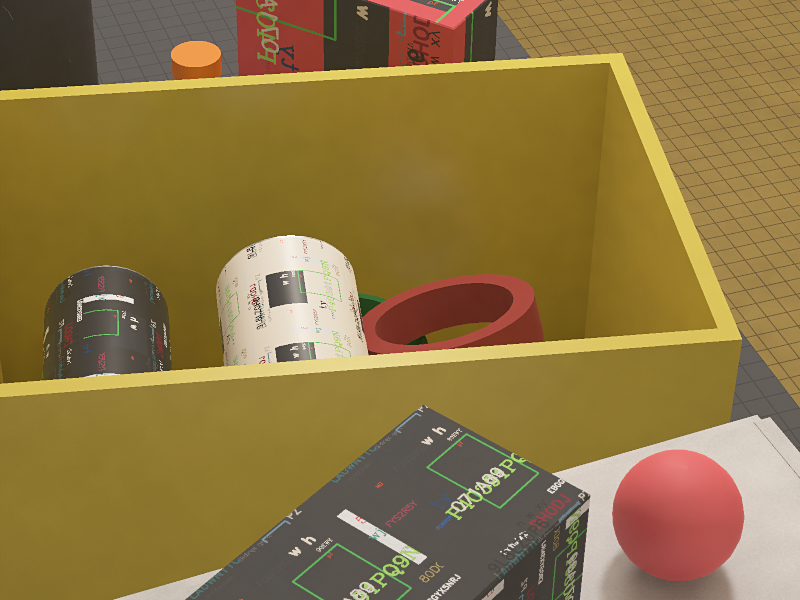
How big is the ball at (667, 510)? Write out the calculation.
Real size ≈ 4.4 cm
Endpoints: (619, 486), (736, 544)
Apparent size = √((736 - 619)² + (544 - 486)²) = 131 px
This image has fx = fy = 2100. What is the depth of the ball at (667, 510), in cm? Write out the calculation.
Distance from the camera = focal length × real size / apparent size = 2100 × 4.4 / 131 = 70.5 cm
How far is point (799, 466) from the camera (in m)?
0.78
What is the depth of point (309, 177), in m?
1.21
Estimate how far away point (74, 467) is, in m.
0.99
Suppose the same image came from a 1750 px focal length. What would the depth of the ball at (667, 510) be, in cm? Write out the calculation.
Distance from the camera = focal length × real size / apparent size = 1750 × 4.4 / 131 = 58.8 cm
